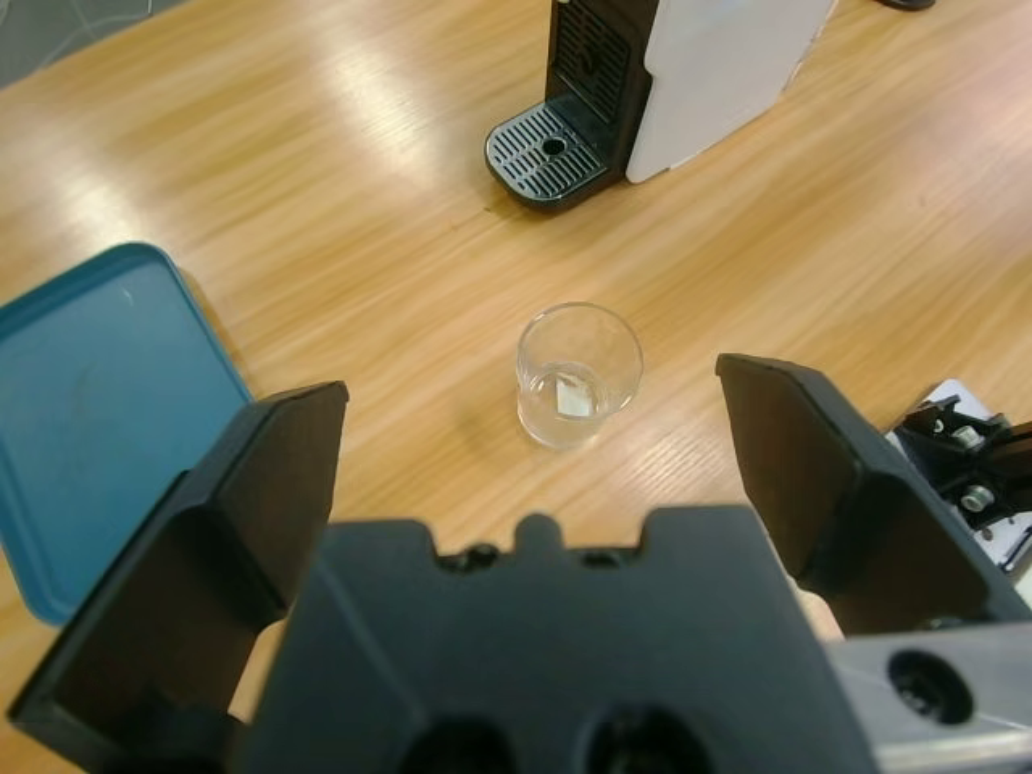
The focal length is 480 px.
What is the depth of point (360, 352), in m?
0.347
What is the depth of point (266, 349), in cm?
34.4
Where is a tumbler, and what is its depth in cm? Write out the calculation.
Pixel: (579, 376)
Edge pixels: (579, 303), (579, 444)
Size in pixels = 444 - 303 = 141 px
Actual size: about 9.4 cm
Distance from the camera = focal length * actual size / size in pixels = 480 * 9.4 / 141 = 32.0 cm
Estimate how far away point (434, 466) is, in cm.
32.6
